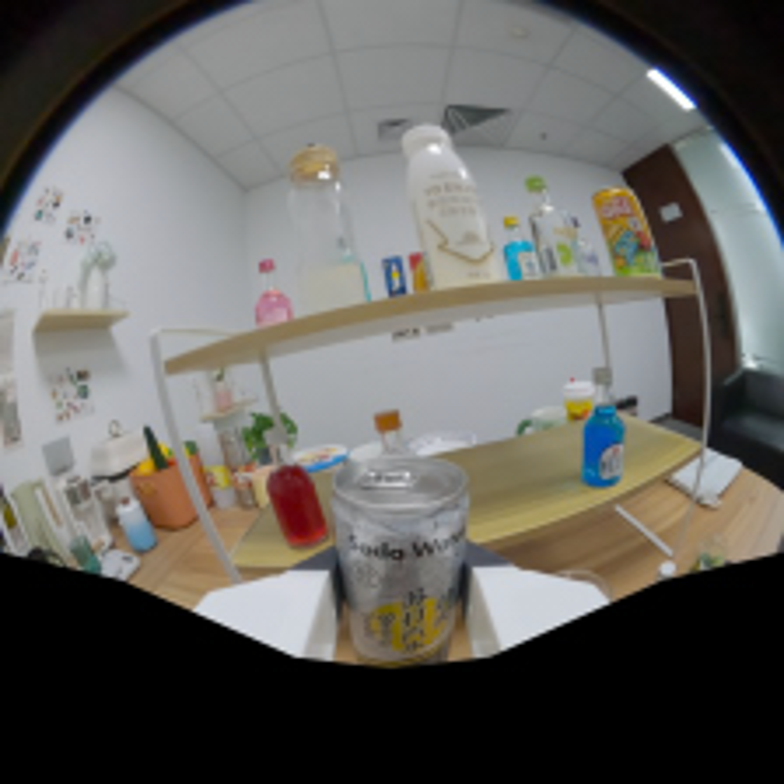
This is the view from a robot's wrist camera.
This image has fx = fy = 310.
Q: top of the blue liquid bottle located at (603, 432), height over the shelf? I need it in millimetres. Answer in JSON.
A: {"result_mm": 88}
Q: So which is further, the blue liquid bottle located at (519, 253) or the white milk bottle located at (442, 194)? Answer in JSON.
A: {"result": "blue liquid bottle"}
